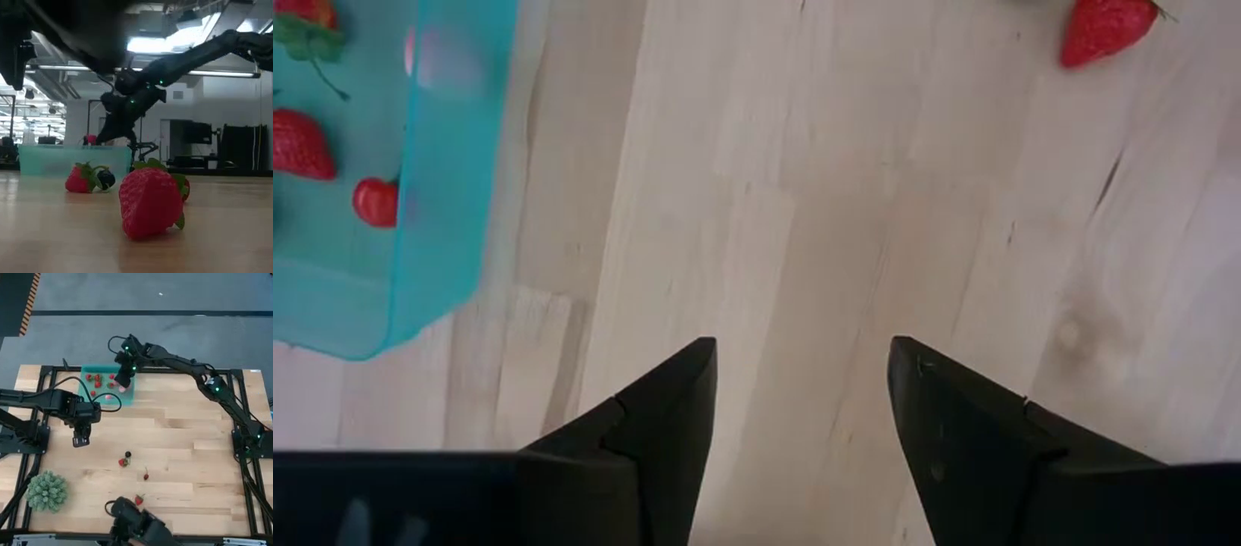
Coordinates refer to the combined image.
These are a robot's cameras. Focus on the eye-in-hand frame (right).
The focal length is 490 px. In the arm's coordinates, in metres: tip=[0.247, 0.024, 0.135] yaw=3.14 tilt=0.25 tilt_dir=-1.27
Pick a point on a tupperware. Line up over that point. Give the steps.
Tupperware: pixel (424, 181)
Going straight down, the gripper lands at: (804, 283)
Gap right in the picture ≈ -0.161 m
Gap up in the picture ≈ 0.051 m
Picture right, in the arm's axes = (cos(yaw), sin(yaw)) = (cos(3.14), sin(3.14)) = (-1.000, 0.002)
Picture up, in the arm's axes = (-sin(yaw), cos(yaw)) = (-0.002, -1.000)
Move = gap right × picture right + gap up × picture up = -0.161 × (-1.000, 0.002) + 0.051 × (-0.002, -1.000) = (0.161, -0.051) m
Goal = tip + move = (0.247, 0.024) + (0.161, -0.051) = (0.408, -0.027) m
Distance to move = √(0.161² + (-0.051)²) = 0.169 m
Lined up to begin with (within 0.02 m)? 0.169 ≥ 0.02, so no
